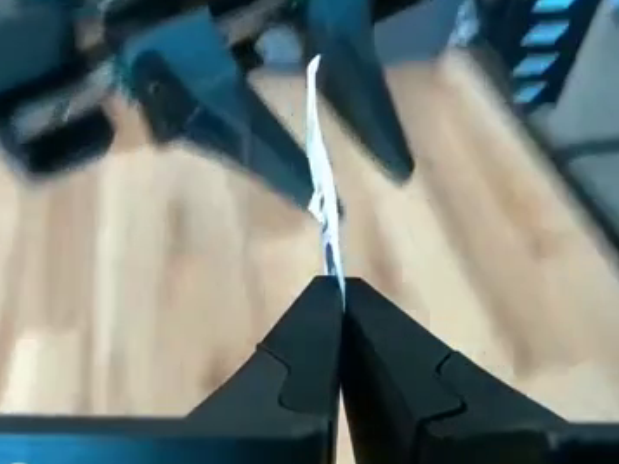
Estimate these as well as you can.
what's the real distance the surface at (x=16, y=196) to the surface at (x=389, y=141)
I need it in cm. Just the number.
31

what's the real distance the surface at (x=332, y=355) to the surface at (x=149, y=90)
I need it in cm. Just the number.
13

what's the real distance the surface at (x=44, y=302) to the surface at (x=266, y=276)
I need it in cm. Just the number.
13

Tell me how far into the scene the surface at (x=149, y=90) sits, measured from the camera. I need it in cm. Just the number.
18

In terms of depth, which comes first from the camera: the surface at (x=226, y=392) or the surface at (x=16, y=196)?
surface at (x=226, y=392)

